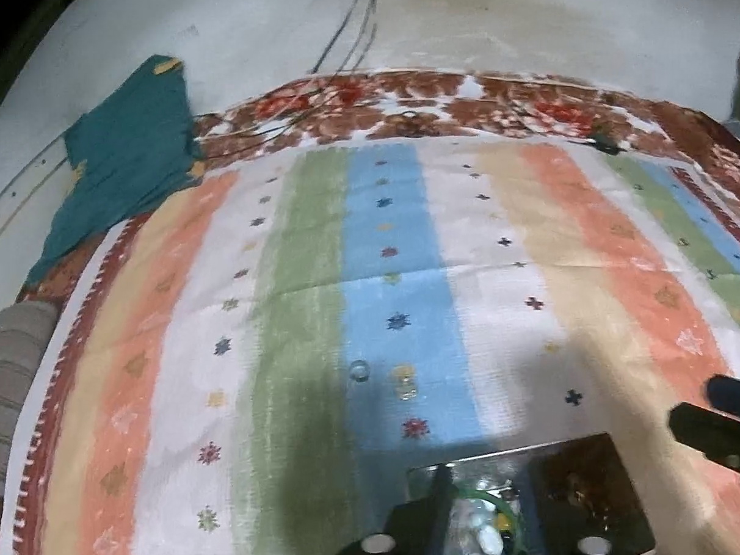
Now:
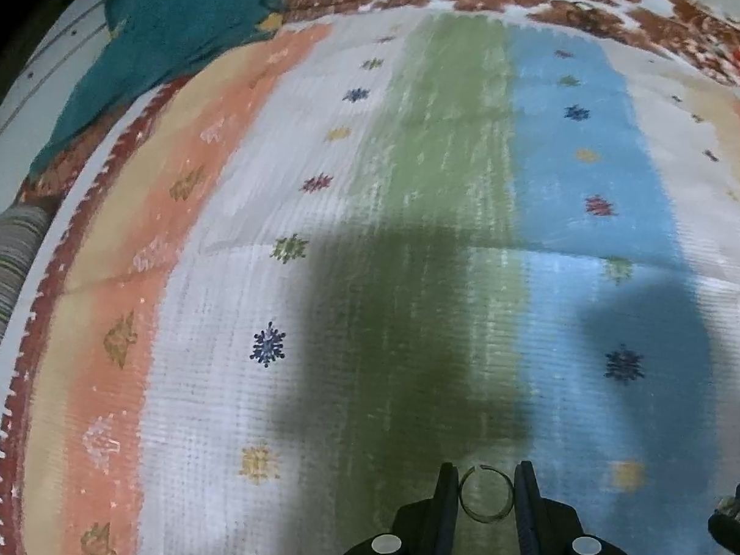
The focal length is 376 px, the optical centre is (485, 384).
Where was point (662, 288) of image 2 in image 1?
[422, 280]
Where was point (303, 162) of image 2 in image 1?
[232, 264]
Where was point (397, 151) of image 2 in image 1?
[280, 250]
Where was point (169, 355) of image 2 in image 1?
[170, 363]
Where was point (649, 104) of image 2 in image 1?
[438, 178]
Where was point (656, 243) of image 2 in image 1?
[422, 259]
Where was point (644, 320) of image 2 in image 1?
[409, 298]
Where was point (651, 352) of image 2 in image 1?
[415, 311]
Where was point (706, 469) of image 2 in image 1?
[459, 360]
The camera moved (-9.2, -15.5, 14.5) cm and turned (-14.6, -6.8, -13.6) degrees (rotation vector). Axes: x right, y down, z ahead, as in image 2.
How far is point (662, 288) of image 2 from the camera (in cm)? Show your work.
In image 1: (422, 280)
Lens distortion: too large to triangulate
Depth by eye ≈ 20.7 cm
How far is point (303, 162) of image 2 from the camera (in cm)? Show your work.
In image 1: (232, 264)
Lens distortion: too large to triangulate
Depth by eye ≈ 20.4 cm
